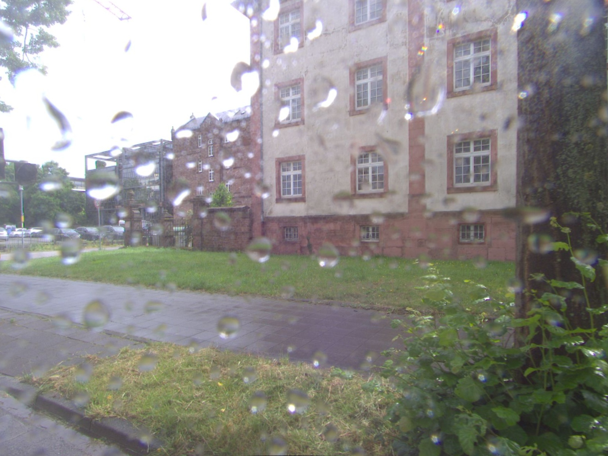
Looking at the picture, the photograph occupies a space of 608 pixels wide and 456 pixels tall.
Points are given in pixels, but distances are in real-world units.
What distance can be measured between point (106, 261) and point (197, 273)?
5.59 metres

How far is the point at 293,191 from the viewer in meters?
17.2

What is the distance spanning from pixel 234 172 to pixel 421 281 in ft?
175

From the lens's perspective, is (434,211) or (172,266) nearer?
(172,266)

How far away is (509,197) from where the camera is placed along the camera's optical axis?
42.3ft

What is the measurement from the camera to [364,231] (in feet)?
50.7

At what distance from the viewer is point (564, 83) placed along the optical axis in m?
1.92

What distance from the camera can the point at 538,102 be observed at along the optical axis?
6.45 feet

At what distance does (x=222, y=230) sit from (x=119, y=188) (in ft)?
216

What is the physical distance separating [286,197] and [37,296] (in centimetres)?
1131

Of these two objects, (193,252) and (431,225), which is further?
(193,252)

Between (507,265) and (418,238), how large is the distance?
4.06 m

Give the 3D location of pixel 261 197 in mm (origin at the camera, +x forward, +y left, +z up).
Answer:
(17919, 2065, 1395)

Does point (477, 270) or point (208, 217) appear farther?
point (208, 217)

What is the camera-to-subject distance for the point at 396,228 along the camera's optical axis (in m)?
14.7

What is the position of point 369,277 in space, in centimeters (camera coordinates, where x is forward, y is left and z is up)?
(835, -145, -105)

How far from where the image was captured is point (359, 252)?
15.4 metres

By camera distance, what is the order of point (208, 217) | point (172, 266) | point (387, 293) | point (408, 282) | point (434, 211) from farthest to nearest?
point (208, 217)
point (434, 211)
point (172, 266)
point (408, 282)
point (387, 293)

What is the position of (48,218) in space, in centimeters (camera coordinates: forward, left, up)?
(6962, 4906, 179)

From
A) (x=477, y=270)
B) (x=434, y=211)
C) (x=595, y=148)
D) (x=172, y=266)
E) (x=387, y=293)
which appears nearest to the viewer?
(x=595, y=148)

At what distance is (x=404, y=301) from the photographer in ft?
20.3

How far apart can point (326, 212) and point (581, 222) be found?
1439 cm

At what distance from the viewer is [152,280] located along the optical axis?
8.91 m
